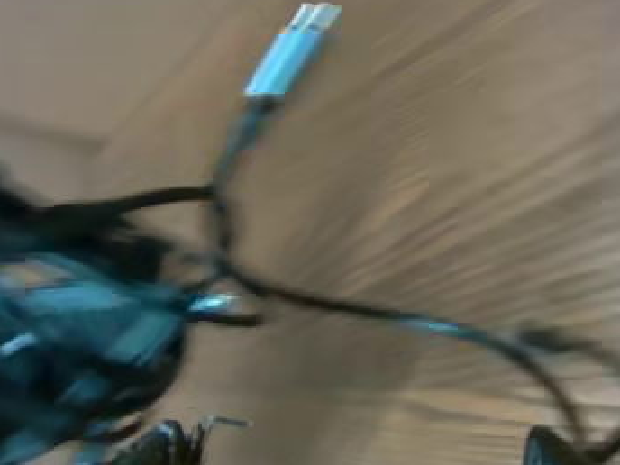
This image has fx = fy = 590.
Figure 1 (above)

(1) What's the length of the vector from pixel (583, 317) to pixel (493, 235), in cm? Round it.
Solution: 7cm
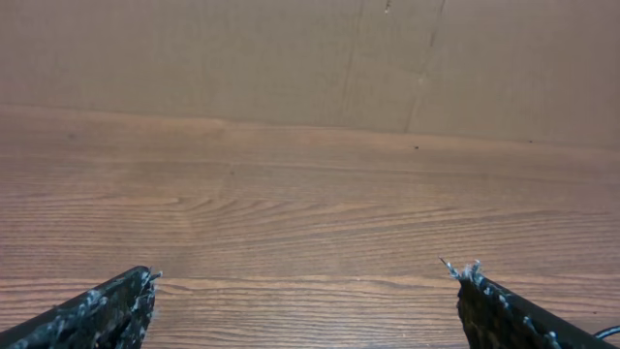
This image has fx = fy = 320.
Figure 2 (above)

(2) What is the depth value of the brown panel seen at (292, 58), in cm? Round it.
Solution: 56cm
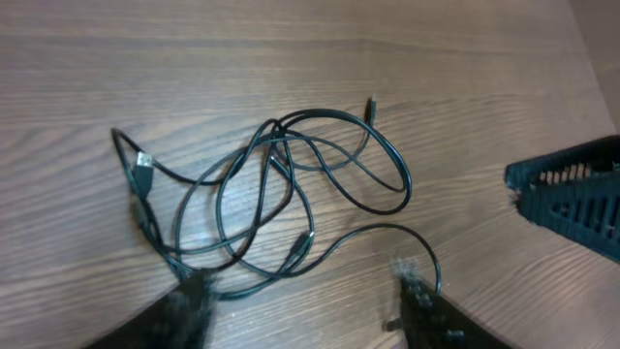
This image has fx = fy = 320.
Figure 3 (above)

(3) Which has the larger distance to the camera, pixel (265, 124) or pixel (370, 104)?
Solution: Pixel (370, 104)
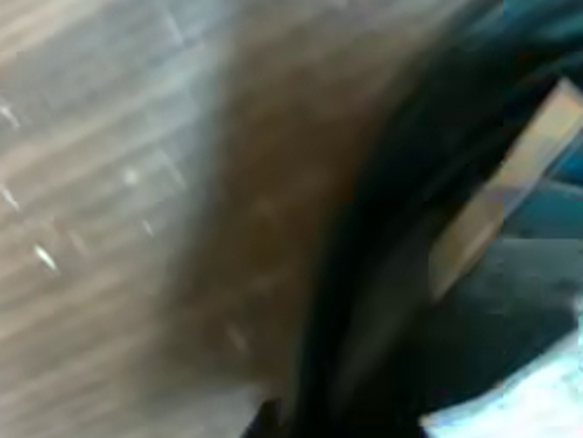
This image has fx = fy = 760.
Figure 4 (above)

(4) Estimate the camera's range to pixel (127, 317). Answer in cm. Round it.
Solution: 11cm
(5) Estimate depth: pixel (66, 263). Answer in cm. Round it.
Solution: 11cm
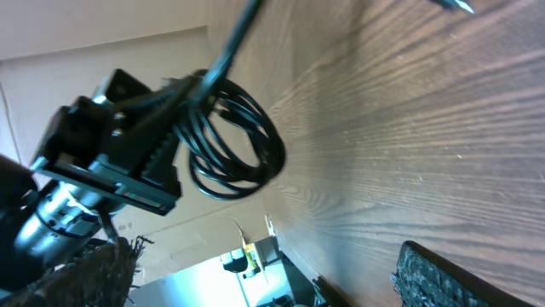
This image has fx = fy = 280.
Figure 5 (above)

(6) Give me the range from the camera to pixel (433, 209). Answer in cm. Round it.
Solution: 21cm
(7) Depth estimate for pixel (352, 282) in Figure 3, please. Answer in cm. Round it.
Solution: 37cm
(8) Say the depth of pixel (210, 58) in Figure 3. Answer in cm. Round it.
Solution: 35cm
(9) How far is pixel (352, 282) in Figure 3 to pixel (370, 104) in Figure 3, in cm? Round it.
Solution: 23cm
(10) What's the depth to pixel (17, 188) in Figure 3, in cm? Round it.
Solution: 26cm
